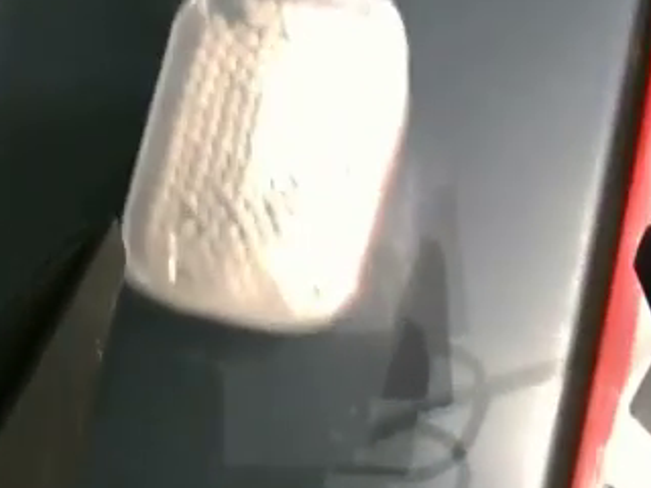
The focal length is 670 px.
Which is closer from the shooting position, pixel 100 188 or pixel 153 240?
pixel 153 240

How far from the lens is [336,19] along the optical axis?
17.3 cm

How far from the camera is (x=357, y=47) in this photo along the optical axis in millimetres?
173

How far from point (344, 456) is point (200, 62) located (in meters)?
0.139

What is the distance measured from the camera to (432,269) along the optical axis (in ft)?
0.756

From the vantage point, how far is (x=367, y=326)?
0.234 m

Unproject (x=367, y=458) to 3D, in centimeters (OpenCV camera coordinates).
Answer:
(1.4, 7.5, 23.0)

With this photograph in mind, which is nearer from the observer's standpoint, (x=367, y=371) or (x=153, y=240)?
(x=153, y=240)

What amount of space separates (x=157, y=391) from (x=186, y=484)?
3.5cm

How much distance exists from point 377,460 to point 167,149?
0.128 meters

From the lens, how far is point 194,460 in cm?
23.7

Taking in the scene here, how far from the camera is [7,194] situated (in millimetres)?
263

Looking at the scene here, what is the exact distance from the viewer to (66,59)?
10.40 inches

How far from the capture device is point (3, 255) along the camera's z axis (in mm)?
261

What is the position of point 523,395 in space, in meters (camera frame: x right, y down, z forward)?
(0.067, 0.052, 0.223)

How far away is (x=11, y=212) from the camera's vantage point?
0.859 feet

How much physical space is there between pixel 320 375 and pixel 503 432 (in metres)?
0.065

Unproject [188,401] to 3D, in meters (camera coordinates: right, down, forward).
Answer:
(-0.050, 0.057, 0.240)

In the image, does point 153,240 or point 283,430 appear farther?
point 283,430

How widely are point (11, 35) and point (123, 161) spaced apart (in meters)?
0.070

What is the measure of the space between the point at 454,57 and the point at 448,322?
9.2cm
